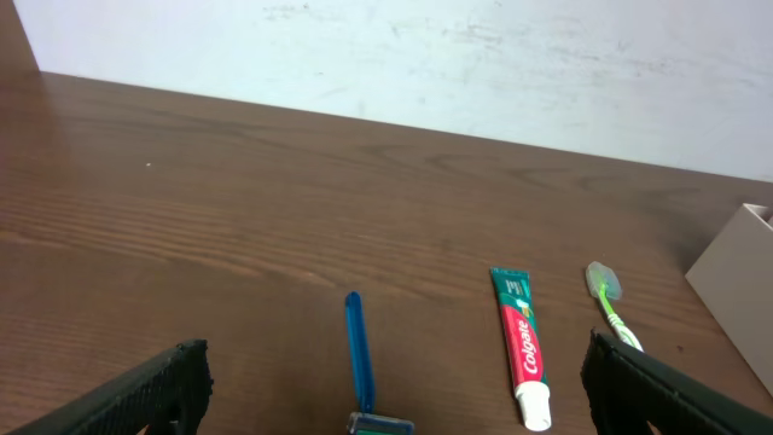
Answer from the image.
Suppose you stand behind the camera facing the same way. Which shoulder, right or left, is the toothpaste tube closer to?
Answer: right
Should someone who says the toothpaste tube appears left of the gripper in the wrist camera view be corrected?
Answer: yes
